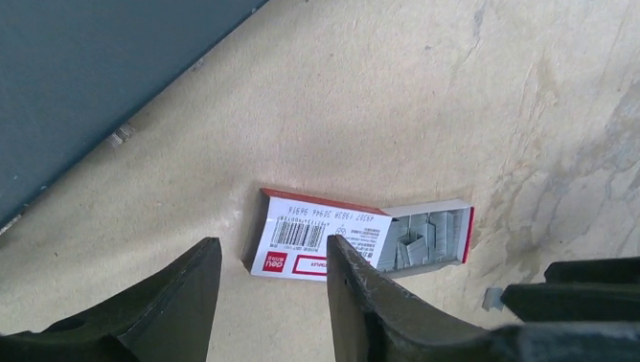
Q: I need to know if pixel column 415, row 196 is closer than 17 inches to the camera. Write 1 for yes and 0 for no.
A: 1
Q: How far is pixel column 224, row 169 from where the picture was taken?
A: about 7.1 inches
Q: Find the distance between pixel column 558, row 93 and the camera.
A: about 10.4 inches
